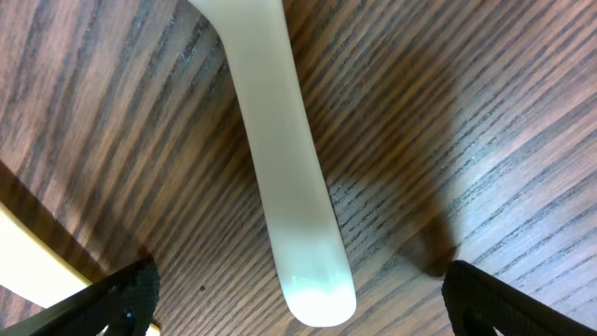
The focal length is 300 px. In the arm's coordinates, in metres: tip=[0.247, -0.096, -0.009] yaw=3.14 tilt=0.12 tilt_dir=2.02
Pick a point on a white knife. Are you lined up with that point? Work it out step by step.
White knife: pixel (278, 158)
Going straight down, the gripper lands at: (295, 277)
Error right in the image ≈ -0.004 m
Error up in the image ≈ 0.042 m
Image right, in the arm's axes = (cos(yaw), sin(yaw)) = (cos(3.14), sin(3.14)) = (-1.000, 0.002)
Image up, in the arm's axes = (-sin(yaw), cos(yaw)) = (-0.002, -1.000)
Move = error right × image right + error up × image up = -0.004 × (-1.000, 0.002) + 0.042 × (-0.002, -1.000) = (0.004, -0.042) m
New position = tip + move = (0.247, -0.096) + (0.004, -0.042) = (0.251, -0.138) m
Distance to move = √(0.004² + (-0.042)²) = 0.042 m
Lined up (within 0.02 m)? 0.042 ≥ 0.02, so no
